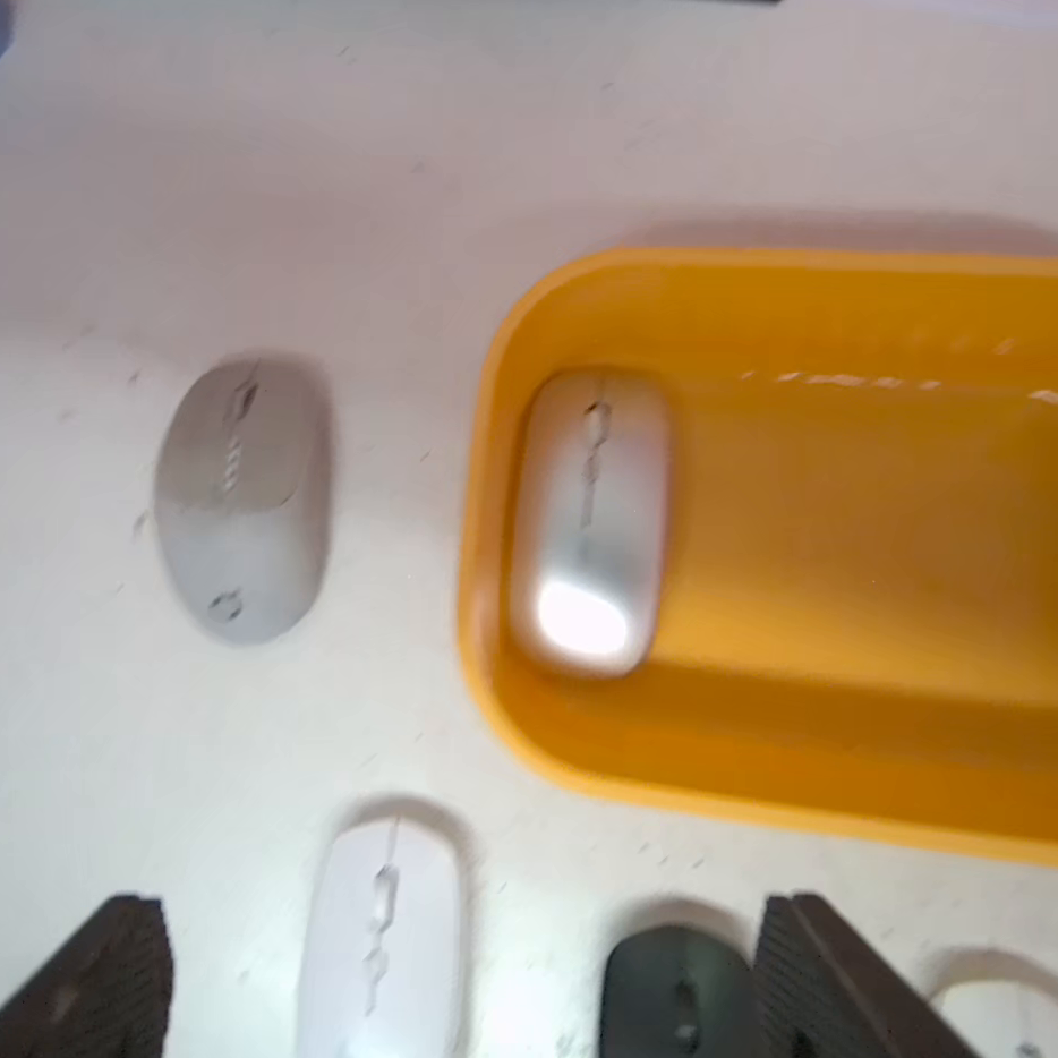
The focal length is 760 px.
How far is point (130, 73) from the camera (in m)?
0.379
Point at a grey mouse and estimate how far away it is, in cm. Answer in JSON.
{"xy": [239, 477], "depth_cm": 29.5}
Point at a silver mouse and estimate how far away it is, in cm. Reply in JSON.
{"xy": [587, 568], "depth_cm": 28.1}
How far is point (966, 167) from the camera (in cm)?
31.5
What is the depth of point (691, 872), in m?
0.282
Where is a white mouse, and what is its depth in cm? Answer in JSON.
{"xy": [383, 936], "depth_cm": 27.6}
